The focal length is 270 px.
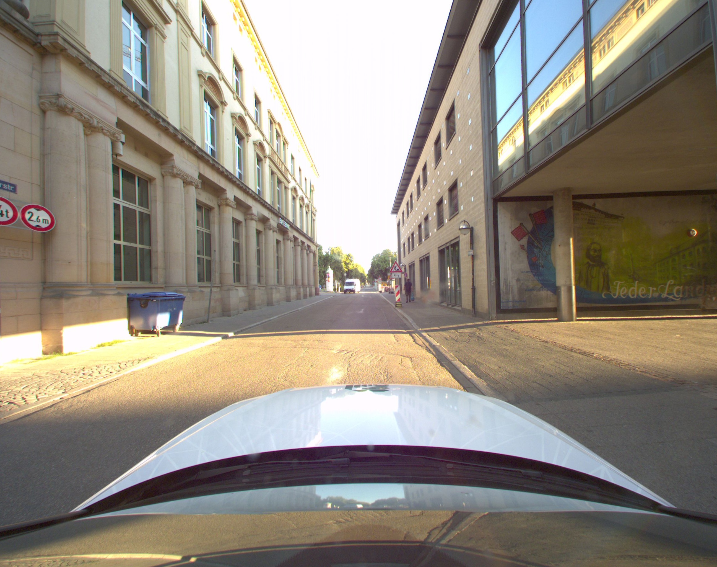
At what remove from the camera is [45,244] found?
20.5 feet

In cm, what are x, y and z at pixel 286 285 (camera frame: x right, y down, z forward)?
(-690, 35, 2414)

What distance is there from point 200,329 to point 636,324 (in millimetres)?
13788

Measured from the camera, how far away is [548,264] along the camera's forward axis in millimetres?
9262

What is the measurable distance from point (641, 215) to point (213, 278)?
1768 centimetres

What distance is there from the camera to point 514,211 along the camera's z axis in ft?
30.6

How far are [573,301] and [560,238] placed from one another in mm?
2008

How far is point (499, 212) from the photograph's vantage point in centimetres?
933

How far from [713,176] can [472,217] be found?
7.45 metres

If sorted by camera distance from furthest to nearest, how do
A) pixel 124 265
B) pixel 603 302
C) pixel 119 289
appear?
1. pixel 603 302
2. pixel 124 265
3. pixel 119 289

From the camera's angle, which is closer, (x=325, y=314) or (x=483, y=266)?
(x=483, y=266)

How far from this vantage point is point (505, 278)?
9293mm

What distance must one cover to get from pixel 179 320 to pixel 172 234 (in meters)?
3.25

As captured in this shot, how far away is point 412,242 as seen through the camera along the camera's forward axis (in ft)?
83.7

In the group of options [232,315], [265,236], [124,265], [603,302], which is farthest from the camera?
[265,236]

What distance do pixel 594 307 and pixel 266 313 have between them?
48.3 ft

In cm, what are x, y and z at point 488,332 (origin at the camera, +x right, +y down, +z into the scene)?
(348, 139, 745)

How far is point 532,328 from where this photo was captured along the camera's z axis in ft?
24.5

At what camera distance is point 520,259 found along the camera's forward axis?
9.29 m

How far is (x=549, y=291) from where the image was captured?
9275 mm

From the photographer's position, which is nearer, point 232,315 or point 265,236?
point 232,315

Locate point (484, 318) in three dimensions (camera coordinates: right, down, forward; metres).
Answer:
(4.36, 1.29, 9.65)

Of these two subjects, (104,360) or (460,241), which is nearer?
(104,360)
